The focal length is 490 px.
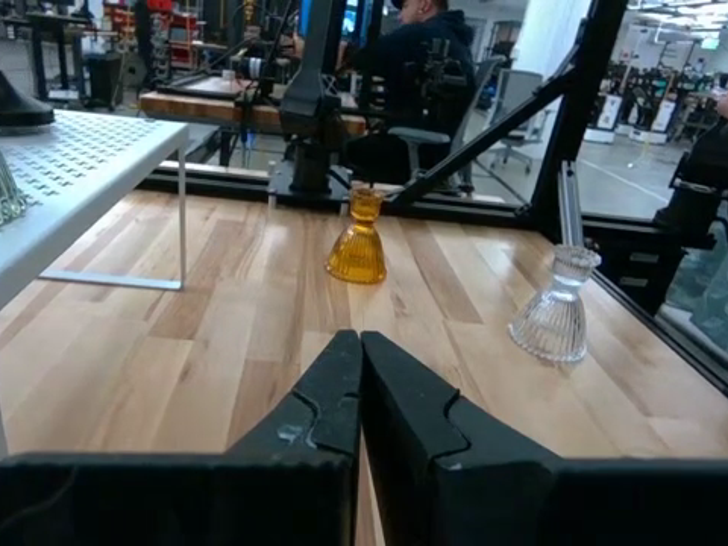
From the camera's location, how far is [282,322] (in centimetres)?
41.5

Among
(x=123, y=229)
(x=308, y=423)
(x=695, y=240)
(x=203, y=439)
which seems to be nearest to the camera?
(x=308, y=423)

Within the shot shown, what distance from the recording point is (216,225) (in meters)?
0.588

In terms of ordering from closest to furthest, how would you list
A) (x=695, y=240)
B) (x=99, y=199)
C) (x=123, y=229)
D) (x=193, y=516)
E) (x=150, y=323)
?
(x=193, y=516), (x=99, y=199), (x=150, y=323), (x=123, y=229), (x=695, y=240)

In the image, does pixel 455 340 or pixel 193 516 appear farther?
pixel 455 340

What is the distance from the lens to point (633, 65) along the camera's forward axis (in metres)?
3.460

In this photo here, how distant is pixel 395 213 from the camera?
799mm

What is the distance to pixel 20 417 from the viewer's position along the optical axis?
277mm

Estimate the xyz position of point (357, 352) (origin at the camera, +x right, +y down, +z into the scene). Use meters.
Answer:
(-0.002, 0.015, 0.093)

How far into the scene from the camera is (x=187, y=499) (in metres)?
0.034

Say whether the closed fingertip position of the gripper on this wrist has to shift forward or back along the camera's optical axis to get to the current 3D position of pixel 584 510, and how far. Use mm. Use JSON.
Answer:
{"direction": "back", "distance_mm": 74}

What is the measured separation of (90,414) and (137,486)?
308 millimetres

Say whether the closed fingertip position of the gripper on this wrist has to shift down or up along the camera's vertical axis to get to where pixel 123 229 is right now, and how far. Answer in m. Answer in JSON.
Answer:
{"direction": "up", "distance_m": 0.069}

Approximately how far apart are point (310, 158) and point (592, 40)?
0.437 meters

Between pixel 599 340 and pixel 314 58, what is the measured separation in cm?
47.0

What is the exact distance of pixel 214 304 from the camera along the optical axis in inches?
16.62

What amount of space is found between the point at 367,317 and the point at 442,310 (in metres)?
0.084

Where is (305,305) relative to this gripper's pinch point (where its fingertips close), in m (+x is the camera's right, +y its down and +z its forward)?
(-0.054, 0.010, 0.335)

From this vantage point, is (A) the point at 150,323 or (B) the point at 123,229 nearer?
(A) the point at 150,323

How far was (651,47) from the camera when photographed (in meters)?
3.400

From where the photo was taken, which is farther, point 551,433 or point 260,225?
point 260,225

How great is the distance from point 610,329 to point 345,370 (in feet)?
1.632

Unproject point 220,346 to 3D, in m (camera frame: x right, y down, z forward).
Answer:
(-0.111, 0.057, 0.371)

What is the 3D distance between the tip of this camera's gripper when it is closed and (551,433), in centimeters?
29.9

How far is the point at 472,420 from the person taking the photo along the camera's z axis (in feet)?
0.221

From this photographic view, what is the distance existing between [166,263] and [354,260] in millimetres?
200

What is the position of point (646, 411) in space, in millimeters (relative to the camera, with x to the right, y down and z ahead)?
(216, 107, 395)
